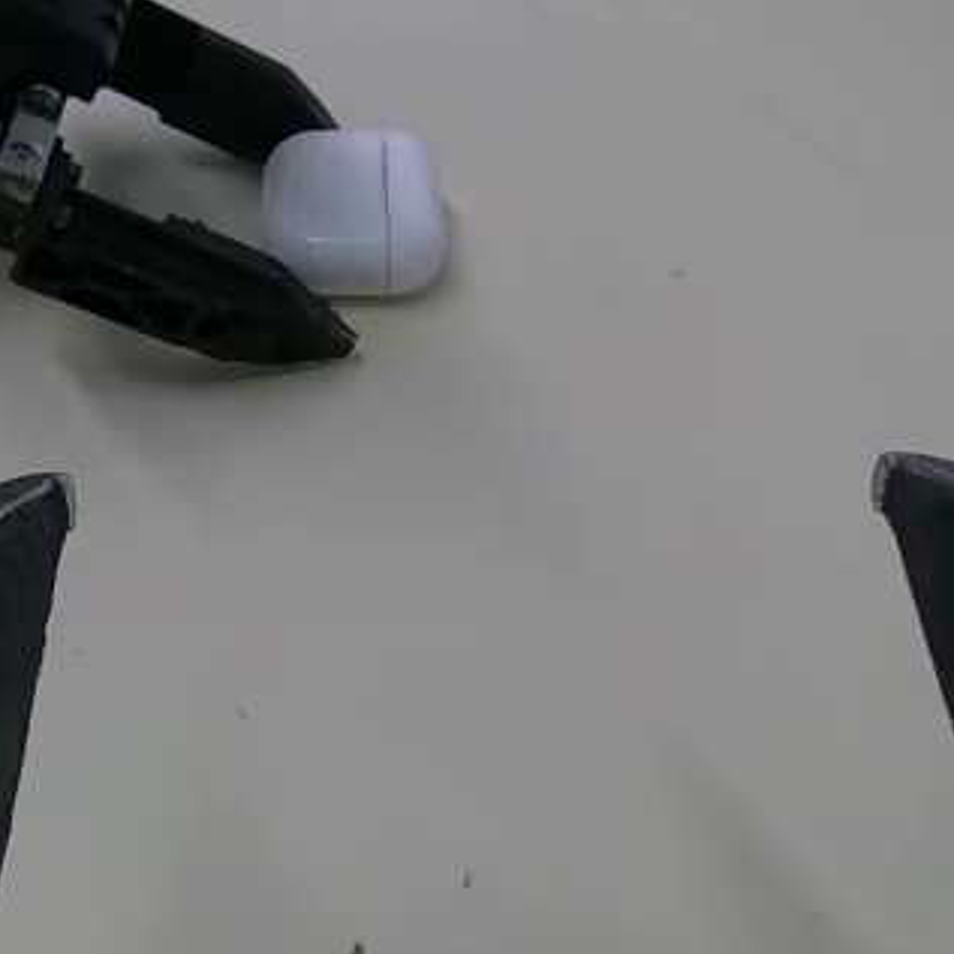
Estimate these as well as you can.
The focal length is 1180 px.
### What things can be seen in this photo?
A small white rounded case, black gripper fingers and a pale surface with a few dark specks are in view.

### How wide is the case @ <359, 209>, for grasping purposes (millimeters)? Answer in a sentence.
The real-world width of the case @ <359, 209> is close to 45 mm.

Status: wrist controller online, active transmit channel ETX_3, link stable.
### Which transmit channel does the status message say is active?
The active transmit channel is ETX_3.

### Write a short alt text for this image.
A robotic gripper reaches around a small glossy object on a plain tabletop.

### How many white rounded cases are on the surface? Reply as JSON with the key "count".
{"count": 1}

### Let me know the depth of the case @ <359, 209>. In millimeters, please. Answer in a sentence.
Measured from the camera, the case @ <359, 209> is 280 mm away.

